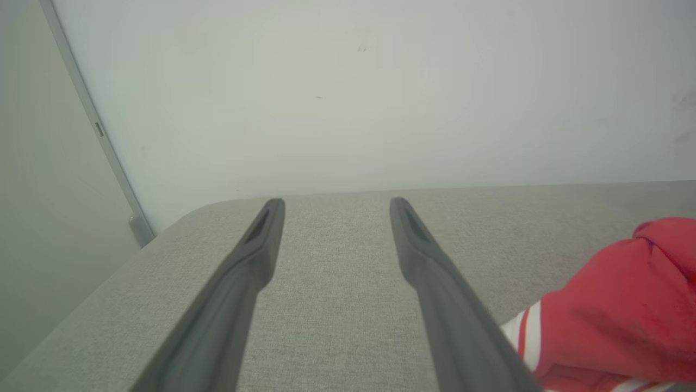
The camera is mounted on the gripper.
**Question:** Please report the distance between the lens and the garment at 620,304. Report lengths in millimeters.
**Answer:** It's about 156 mm away.

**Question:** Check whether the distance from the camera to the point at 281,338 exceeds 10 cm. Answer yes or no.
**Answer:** yes

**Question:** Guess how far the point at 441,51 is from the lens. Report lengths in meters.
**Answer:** That's 0.568 m.

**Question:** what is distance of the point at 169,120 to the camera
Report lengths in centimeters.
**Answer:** Its depth is about 69.2 cm.

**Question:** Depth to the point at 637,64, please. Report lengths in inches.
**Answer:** Roughly 21.2 in.

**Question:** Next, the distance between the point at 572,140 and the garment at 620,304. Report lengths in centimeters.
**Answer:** 61.8 cm

